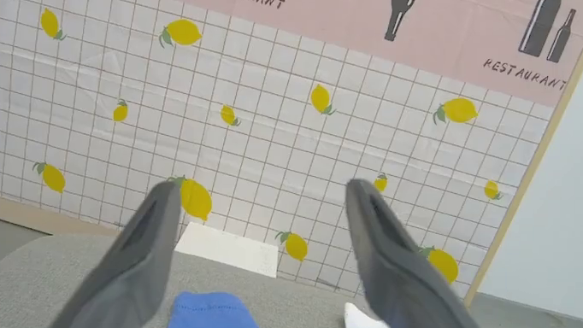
which farther pixel (x=344, y=319) or pixel (x=458, y=112): pixel (x=458, y=112)
camera depth of pixel (x=25, y=163) (m): 0.947
range to pixel (x=57, y=191) (m): 0.968
depth reading for pixel (x=191, y=244) (m): 0.904
depth of pixel (x=268, y=78) (m): 0.890
depth of pixel (x=112, y=154) (m): 0.939
measured distance pixel (x=344, y=319) to pixel (x=458, y=112) (m): 0.623
